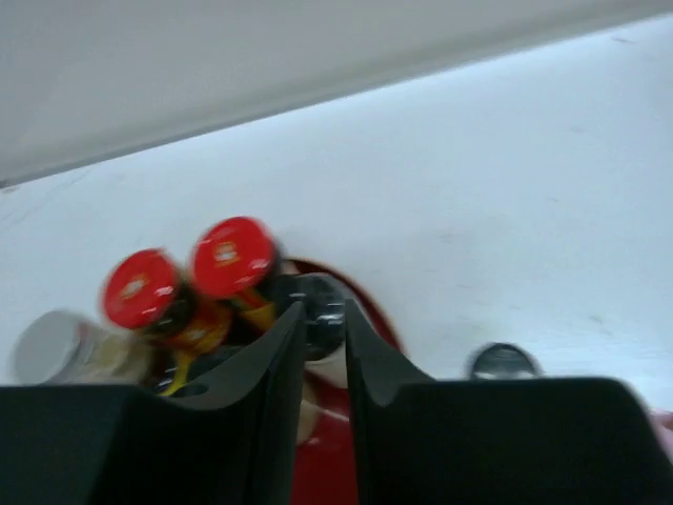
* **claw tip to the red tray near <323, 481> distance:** 24.8 centimetres
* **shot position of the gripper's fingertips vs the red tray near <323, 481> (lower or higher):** higher
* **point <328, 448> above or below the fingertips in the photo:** below
